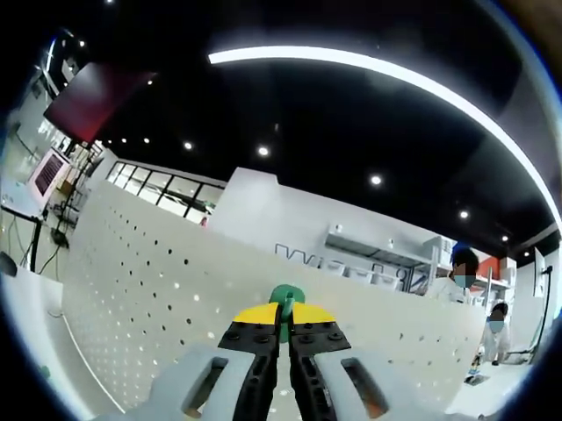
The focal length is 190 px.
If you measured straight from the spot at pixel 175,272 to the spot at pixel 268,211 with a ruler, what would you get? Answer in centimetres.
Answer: 270cm
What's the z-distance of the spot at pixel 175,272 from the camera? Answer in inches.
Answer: 6in
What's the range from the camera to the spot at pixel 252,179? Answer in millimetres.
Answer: 2903mm
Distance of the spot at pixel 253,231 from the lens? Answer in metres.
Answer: 2.59m
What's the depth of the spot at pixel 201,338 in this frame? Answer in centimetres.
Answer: 13cm
